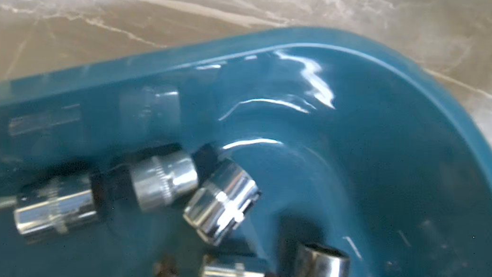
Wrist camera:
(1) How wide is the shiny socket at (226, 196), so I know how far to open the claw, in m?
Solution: Roughly 0.027 m
